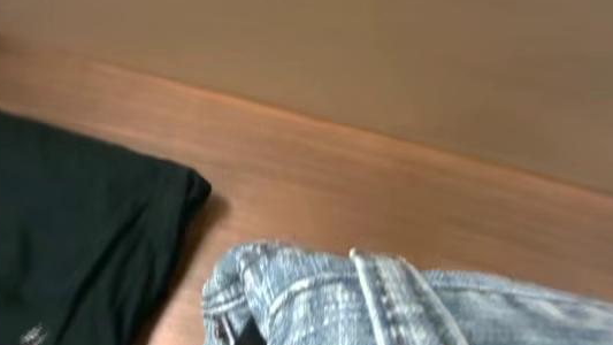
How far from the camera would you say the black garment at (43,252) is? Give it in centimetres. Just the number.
32.3
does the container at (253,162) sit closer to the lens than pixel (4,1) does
Not in this picture.
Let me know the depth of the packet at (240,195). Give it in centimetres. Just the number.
Can't see any packet.
